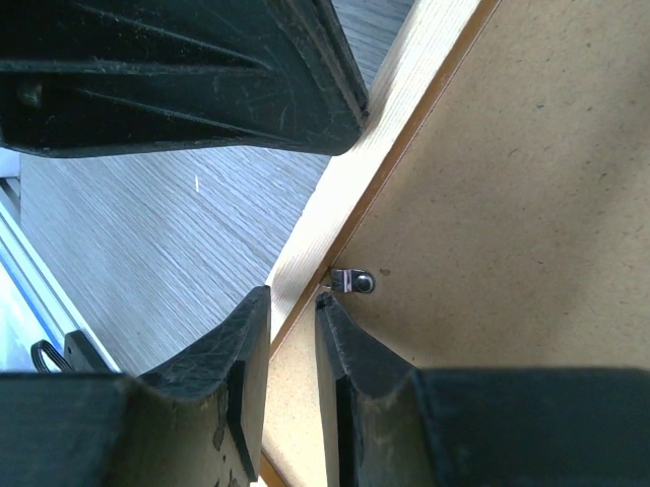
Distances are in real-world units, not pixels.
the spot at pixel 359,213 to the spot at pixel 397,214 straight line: 1.2 centimeters.
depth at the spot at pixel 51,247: 33.5 centimeters.
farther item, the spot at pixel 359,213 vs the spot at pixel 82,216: The spot at pixel 82,216.
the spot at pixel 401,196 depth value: 12.8 centimeters.
